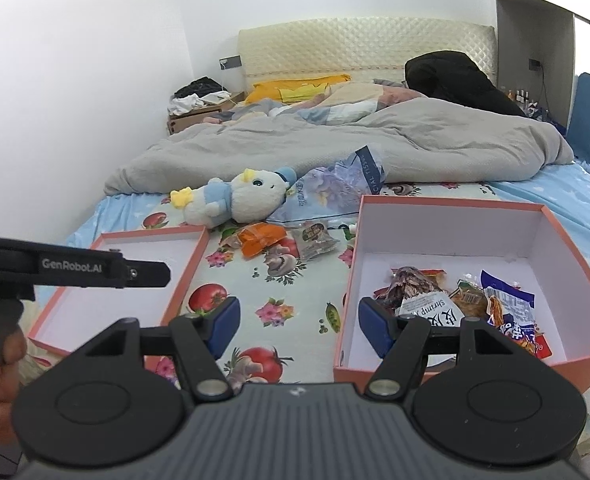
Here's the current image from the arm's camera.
In this picture, how far from the camera is the orange packet seen at (259, 237), in mm? Format: JSON

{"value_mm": 542}

Could you estimate how far point (434, 89) is from the camera, in mm? Format: JSON

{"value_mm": 1051}

For this image, determine the depth of point (552, 241). (Unit: mm) Format: JSON

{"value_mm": 331}

What depth does the camera see point (441, 303) at, in mm? Format: JSON

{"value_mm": 343}

Let me know whether the brown packet seen at (314, 239) is farther from the camera than 1000 millimetres. Format: JSON

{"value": false}

What distance separates the bluish bag seen at (334, 178) from point (479, 70), in mm? Format: JSON

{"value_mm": 950}

Report the depth value at the plush toy seen at (235, 199). (Unit: mm) Format: JSON

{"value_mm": 581}

